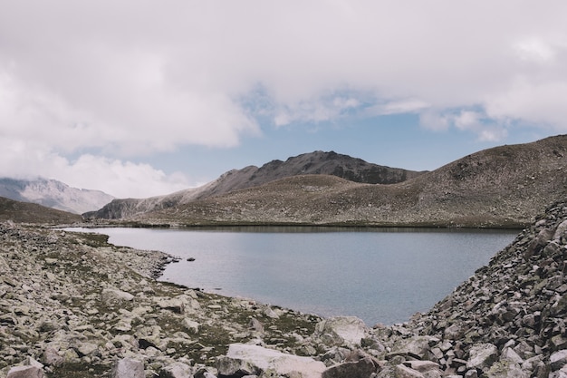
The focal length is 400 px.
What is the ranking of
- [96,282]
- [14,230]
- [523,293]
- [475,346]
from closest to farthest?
1. [475,346]
2. [523,293]
3. [96,282]
4. [14,230]

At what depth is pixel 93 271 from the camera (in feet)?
115

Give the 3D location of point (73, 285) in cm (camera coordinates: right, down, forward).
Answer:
(-1528, 706, 2881)

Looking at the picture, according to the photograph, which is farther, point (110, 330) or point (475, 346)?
point (110, 330)

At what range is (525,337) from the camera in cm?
1362

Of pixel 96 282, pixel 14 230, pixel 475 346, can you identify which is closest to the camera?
pixel 475 346

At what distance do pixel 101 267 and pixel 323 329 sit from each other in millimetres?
24199

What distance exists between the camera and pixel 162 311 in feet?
78.9

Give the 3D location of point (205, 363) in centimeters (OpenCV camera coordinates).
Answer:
(-330, 733, 1666)

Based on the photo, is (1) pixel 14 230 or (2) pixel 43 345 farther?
(1) pixel 14 230

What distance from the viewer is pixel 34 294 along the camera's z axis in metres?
23.4

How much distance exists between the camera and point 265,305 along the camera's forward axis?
32.8m

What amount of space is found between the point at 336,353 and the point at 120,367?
8.20 meters

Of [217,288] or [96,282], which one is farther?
[217,288]

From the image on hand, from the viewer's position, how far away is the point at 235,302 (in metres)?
32.3

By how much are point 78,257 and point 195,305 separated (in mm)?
16364

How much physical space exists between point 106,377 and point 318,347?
10.4 metres

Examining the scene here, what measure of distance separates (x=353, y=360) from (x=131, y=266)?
47834 millimetres

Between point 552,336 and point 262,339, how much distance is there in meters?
14.1

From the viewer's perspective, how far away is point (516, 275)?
19.6m

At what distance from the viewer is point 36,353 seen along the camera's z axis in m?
14.9

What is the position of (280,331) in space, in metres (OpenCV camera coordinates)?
(-0.20, 8.96, 24.91)

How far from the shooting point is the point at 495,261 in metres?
25.4
